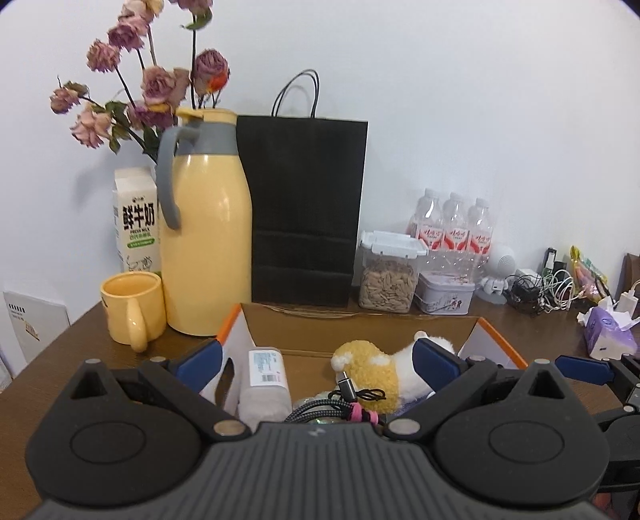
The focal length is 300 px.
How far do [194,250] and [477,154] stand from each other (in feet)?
1.941

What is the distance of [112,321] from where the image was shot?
0.329 m

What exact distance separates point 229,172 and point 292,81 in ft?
0.961

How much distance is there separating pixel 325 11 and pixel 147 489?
0.712 meters

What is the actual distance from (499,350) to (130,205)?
569 millimetres

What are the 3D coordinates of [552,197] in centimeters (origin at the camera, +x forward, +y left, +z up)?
(58.5, -61.5, 18.4)

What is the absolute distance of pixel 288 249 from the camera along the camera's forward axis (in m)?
0.509

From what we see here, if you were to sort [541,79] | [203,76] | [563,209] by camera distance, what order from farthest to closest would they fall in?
[563,209] > [541,79] > [203,76]

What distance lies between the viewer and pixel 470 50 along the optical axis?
47.4 centimetres

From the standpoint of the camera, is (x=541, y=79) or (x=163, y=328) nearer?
(x=163, y=328)

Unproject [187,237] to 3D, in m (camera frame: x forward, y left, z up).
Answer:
(0.348, 0.162, 0.037)

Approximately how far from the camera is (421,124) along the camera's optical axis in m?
0.540

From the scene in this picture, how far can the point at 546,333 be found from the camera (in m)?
0.463

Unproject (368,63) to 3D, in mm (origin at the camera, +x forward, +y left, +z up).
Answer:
(498, -103, 414)

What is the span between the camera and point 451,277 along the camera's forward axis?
0.548 m

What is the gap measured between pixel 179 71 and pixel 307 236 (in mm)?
343

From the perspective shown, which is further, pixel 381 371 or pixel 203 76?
pixel 203 76

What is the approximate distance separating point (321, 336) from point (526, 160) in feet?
2.088

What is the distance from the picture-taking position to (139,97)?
0.496 meters

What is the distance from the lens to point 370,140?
1.814 ft

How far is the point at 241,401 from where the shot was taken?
0.223 meters

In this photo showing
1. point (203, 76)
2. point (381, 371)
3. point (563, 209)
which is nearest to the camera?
point (381, 371)
